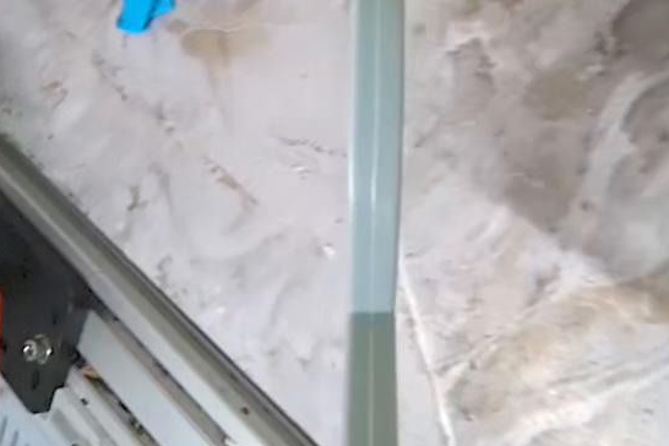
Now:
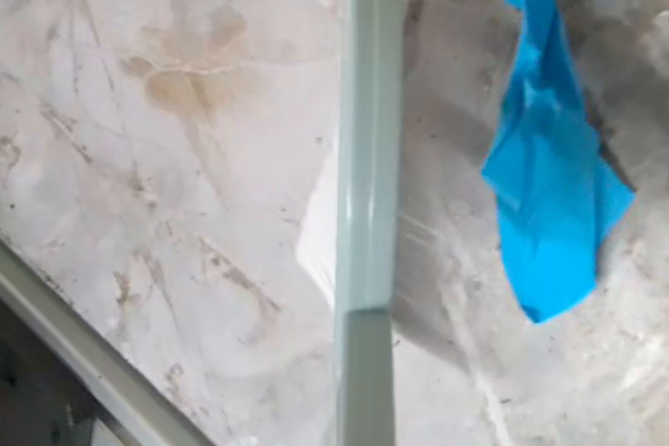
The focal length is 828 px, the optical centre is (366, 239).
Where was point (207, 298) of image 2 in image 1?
[202, 199]
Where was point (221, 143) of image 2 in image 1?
[231, 81]
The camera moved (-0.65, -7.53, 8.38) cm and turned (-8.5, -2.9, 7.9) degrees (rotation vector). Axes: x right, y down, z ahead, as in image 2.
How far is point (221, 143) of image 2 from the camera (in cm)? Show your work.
Match in image 1: (231, 81)
Lens distortion: small, but non-square pixels can throw off triangulation
Depth ≈ 24.1 cm
